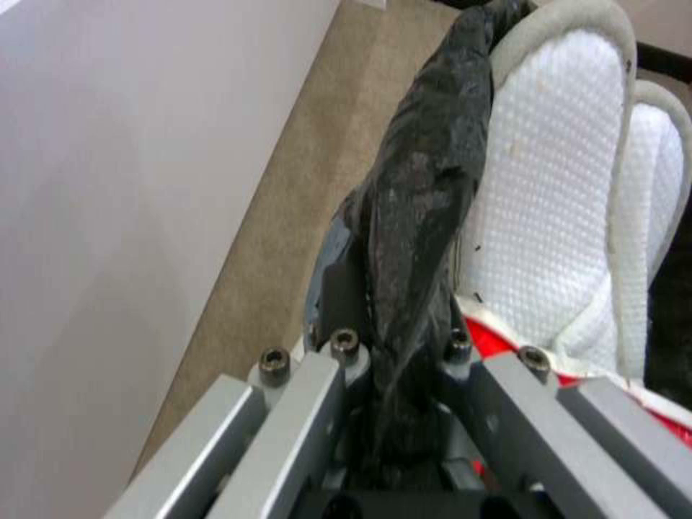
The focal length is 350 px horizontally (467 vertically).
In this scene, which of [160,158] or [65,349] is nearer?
[65,349]

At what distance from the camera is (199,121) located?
433 mm

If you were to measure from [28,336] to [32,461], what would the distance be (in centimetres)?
10.2

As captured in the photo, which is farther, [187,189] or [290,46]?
[290,46]

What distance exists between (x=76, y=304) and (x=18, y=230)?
0.088 m

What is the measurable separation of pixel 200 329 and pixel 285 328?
134 millimetres

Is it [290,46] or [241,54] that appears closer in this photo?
[241,54]

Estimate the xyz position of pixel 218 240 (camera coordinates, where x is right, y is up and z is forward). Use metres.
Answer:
(-0.205, 0.020, 0.576)

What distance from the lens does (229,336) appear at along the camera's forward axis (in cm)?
57.4

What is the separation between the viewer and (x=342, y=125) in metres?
0.828

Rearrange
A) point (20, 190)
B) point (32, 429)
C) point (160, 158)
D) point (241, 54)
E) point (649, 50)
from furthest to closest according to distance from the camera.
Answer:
1. point (649, 50)
2. point (241, 54)
3. point (160, 158)
4. point (32, 429)
5. point (20, 190)

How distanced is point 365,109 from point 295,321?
18.19 inches

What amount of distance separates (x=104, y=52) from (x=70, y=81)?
3.5 cm

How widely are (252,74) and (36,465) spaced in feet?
1.475

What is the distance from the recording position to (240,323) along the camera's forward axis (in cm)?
58.6

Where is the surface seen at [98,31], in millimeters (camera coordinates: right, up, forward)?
(-183, 126, 263)

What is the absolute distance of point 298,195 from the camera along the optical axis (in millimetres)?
715

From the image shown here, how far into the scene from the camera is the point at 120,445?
1.438 ft

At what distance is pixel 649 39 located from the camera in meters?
1.079

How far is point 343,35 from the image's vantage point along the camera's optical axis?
99.8cm

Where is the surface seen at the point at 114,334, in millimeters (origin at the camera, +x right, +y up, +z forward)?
(-245, -62, 377)

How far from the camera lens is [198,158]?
45.4 cm

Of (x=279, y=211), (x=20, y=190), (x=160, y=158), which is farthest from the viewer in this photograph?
(x=279, y=211)
